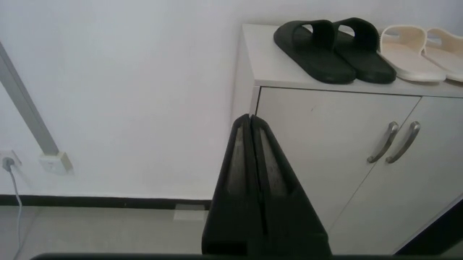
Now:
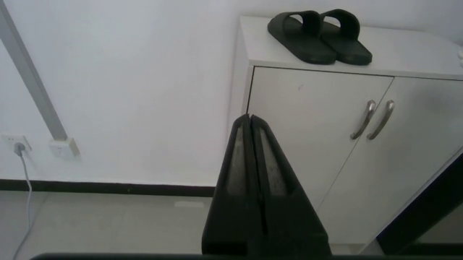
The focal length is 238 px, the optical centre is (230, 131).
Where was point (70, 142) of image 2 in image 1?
[62, 157]
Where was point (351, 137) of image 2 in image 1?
[369, 161]
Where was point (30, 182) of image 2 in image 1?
[19, 197]
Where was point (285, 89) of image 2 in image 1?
[295, 111]
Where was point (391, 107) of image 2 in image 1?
[415, 130]
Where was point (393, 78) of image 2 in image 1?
[421, 98]
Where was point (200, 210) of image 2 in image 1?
[200, 223]
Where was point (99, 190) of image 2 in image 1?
[94, 204]
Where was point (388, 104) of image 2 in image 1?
[412, 126]
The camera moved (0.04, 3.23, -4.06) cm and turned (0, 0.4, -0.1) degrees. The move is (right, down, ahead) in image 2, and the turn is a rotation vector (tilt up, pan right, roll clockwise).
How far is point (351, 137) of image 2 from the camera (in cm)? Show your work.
Match in image 1: (369, 161)
Lens distortion: small
Without the rotation = (369, 161) rotated by (0, -0.4, 0.1) degrees = (367, 161)
Parallax in y = 161 - 137 = 24 px
Pixels from centre = 161 - 131 = 30 px
Depth = (focal length × move down - pixels from centre × move ahead) / parallax = (238 × 3.23 - 30 × (-4.06)) / 24 = (768.74 - (-121.8)) / 24 = 890.54 / 24 = 37.1 cm
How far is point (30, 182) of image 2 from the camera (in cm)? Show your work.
Match in image 1: (19, 197)
Lens distortion: small
Without the rotation = (19, 197) rotated by (0, -0.4, 0.1) degrees = (16, 197)
Parallax in y = 197 - 182 = 15 px
Pixels from centre = 197 - 131 = 66 px
Depth = (focal length × move down - pixels from centre × move ahead) / parallax = (238 × 3.23 - 66 × (-4.06)) / 15 = (768.74 - (-267.96)) / 15 = 1036.7 / 15 = 69.1 cm
